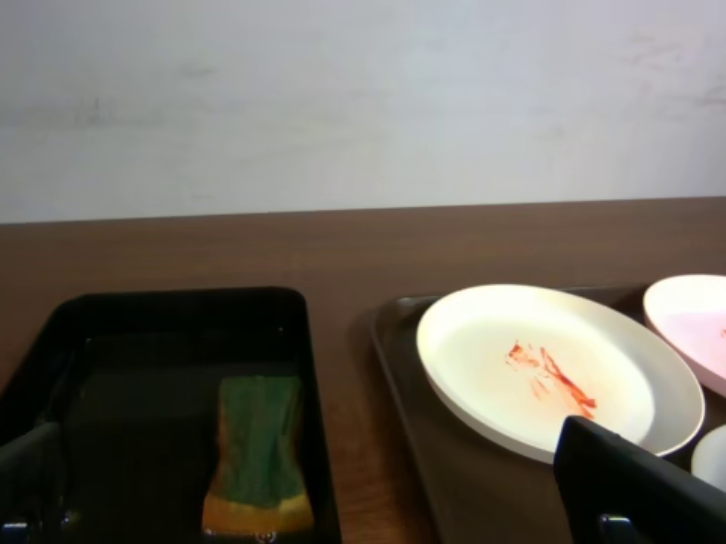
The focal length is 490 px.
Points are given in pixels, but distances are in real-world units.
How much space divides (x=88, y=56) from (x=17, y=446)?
543 millimetres

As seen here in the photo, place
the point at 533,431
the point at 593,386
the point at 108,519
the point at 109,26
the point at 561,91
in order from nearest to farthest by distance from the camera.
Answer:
the point at 108,519, the point at 533,431, the point at 593,386, the point at 109,26, the point at 561,91

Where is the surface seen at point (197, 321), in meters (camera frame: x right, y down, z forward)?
(-0.132, 0.039, 0.381)

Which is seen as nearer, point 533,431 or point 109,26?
point 533,431

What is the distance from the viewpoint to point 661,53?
0.629m

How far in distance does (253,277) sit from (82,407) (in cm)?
20.3

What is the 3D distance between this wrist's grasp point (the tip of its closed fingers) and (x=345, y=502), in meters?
0.203

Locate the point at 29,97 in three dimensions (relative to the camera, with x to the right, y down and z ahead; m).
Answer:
(-0.359, -0.189, 0.495)

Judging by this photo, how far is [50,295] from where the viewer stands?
1.406ft

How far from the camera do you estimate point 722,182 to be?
0.750m

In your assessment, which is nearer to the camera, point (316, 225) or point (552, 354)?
point (552, 354)

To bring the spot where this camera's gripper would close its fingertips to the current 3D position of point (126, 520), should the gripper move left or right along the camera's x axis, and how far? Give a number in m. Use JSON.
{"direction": "left", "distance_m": 0.116}

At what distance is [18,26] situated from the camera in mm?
463

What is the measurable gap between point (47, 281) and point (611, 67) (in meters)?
0.684

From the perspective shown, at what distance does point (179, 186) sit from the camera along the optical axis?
1.898 feet

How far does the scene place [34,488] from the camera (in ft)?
0.243

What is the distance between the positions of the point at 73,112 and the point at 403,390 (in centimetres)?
46.2

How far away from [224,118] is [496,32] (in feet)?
1.070

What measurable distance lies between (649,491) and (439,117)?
1.892 ft

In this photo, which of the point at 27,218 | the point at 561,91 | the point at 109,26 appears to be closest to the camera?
the point at 109,26

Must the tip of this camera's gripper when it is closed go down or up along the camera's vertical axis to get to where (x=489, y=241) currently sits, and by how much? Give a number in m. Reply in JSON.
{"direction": "up", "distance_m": 0.070}

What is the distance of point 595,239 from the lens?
1.977ft

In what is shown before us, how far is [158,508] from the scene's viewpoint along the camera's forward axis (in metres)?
0.256

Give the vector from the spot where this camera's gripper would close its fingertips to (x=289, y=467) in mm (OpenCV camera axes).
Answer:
(-29, 70, 162)

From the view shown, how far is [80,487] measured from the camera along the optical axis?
0.860ft

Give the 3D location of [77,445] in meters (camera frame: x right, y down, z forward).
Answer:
(-0.176, 0.107, 0.287)

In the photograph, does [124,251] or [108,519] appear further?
[124,251]
